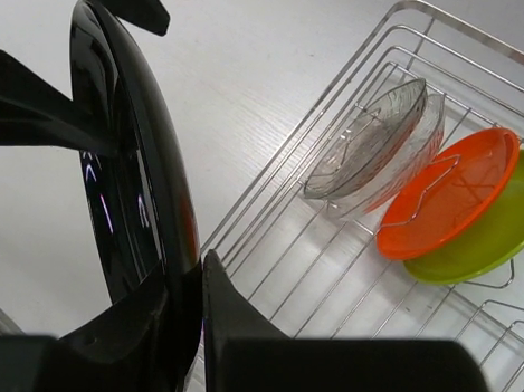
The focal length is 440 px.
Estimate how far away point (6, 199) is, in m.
0.578
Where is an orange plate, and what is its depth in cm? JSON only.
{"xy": [418, 222], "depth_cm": 40.3}
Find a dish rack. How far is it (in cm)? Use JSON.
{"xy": [312, 270], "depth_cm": 48.3}
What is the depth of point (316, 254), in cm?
48.6
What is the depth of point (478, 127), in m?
0.476
